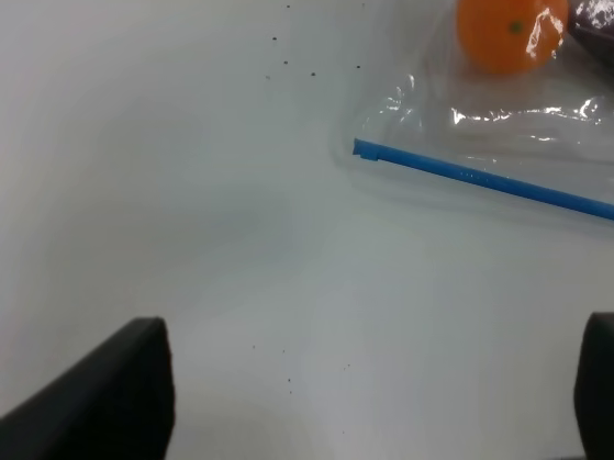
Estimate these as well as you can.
Input: Do we move right or left to line up with the bag at (549, 131)? Use a full sentence.
Output: Relative to my fingers, the bag at (549, 131) is on my right.
Input: How far forward until the jaws are level with the bag at (549, 131)? Use a full sentence.
Output: Counting only the direction the gripper points, the bag at (549, 131) is ahead of the jaw tips by 31.6 centimetres.
